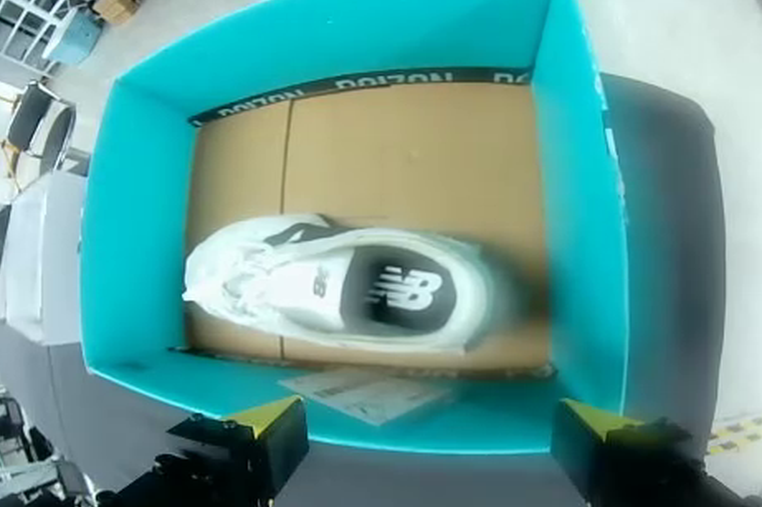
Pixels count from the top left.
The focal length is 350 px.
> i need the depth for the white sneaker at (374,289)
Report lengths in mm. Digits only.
254
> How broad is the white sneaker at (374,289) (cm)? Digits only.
8.0
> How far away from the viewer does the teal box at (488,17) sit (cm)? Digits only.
20.5
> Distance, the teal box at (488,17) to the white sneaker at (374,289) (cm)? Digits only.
22.5
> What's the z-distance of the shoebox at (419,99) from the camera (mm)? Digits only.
306
